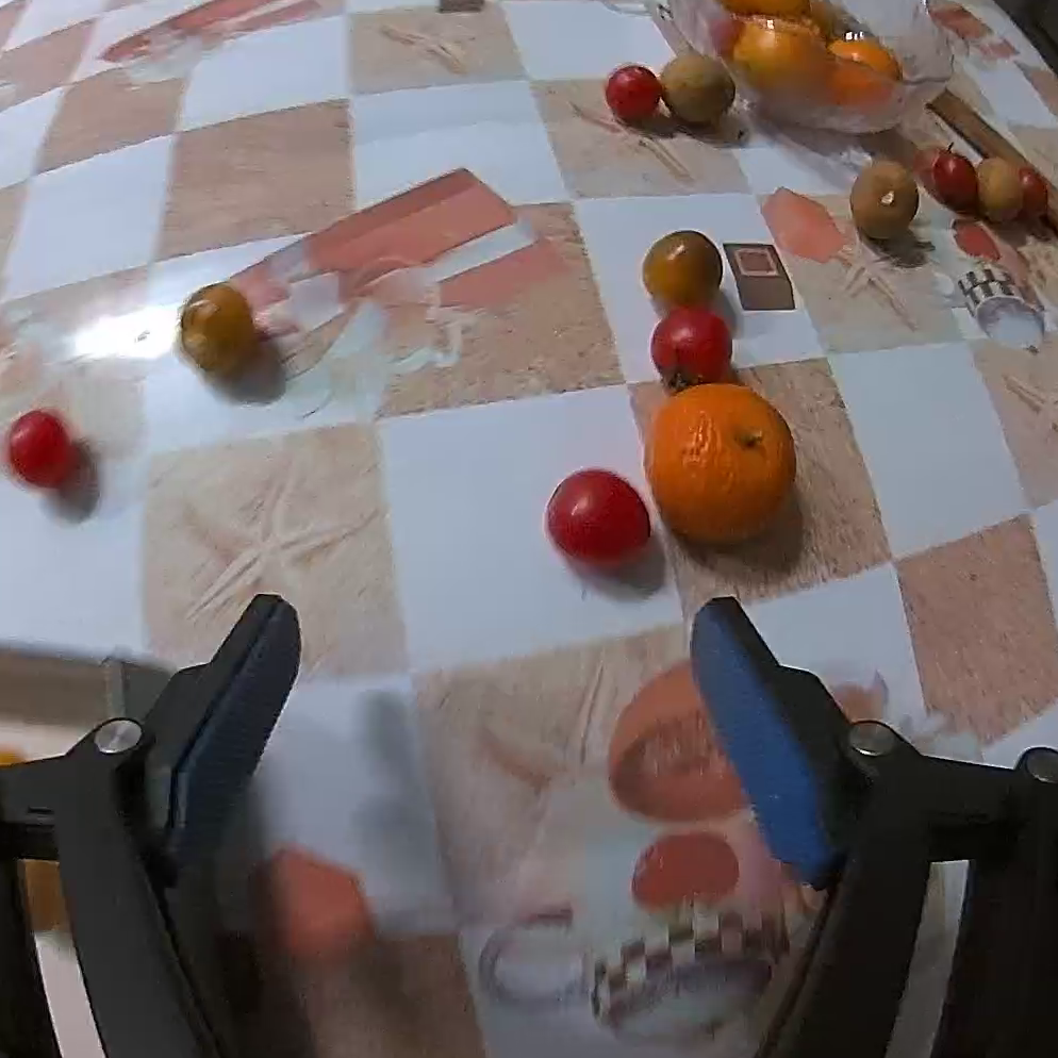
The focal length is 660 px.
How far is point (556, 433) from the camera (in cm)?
16.7
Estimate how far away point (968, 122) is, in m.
0.22
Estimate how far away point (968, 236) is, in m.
0.21
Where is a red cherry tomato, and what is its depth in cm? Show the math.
Pixel: (594, 518)
Endpoints: (561, 482), (633, 555)
Span in pixels = √((633 − 561)² + (555 − 482)²) = 103 px
True span ≈ 2.4 cm
Depth = focal length × true span / span in pixels = 660 × 2.4 / 103 = 15.4 cm
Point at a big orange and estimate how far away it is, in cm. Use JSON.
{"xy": [718, 450], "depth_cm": 13.7}
